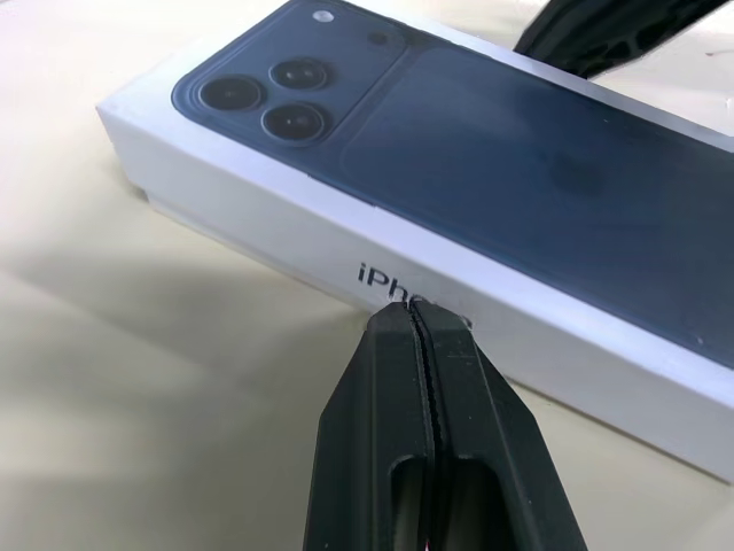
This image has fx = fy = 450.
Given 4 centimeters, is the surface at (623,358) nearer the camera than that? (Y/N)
N
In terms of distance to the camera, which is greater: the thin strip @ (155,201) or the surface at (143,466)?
thin strip @ (155,201)
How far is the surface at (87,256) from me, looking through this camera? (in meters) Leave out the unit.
0.124
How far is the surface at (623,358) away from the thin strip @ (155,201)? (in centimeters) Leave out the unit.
12.3
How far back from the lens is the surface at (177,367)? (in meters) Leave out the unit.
0.108
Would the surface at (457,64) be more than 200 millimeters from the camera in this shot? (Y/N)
N
